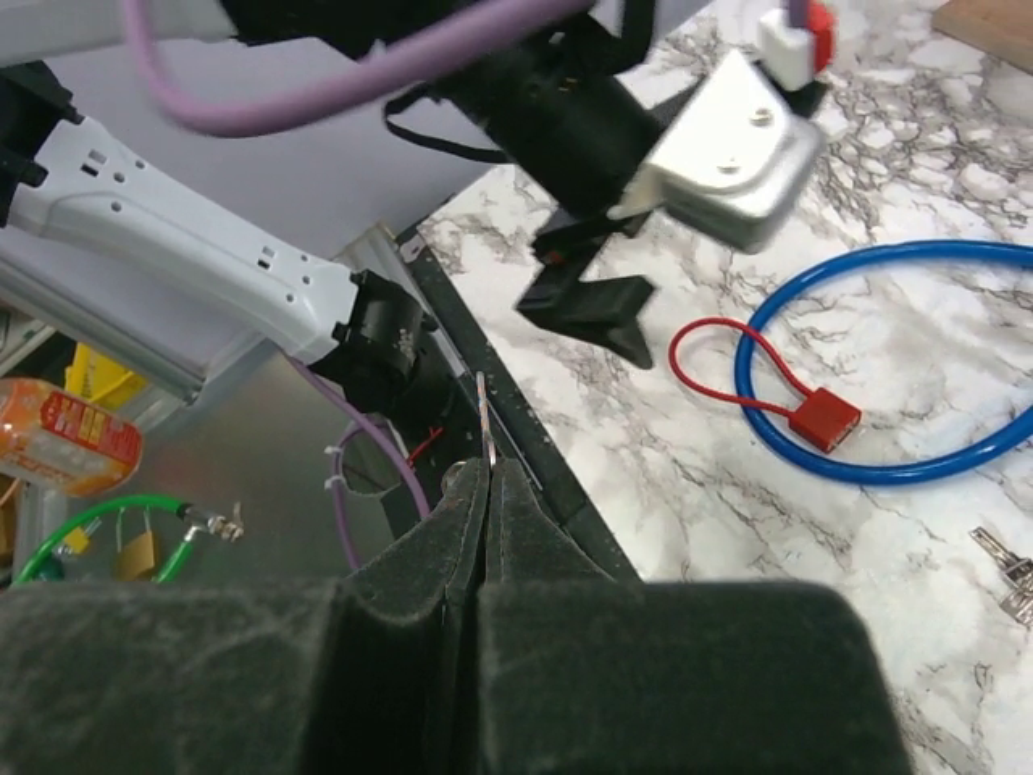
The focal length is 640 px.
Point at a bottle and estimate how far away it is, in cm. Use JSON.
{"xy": [66, 444], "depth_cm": 65.1}
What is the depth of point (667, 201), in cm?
22.8
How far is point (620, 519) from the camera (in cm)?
45.2
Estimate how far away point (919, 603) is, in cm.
35.2
